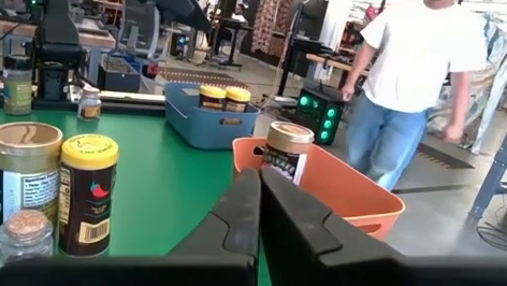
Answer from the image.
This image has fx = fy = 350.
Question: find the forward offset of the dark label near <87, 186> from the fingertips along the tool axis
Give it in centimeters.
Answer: 17.0

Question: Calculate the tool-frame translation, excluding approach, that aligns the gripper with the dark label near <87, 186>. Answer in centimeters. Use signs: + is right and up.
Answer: (-12.6, -9.8)

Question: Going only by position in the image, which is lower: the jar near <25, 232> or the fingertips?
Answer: the jar near <25, 232>

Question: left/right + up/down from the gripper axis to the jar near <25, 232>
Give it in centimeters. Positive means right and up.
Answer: (-16.1, -11.4)

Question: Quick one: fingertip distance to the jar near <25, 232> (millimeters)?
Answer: 235

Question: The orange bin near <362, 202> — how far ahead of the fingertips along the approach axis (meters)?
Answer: 0.284

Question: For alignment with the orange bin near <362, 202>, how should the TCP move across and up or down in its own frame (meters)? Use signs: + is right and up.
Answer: (0.171, -0.187)

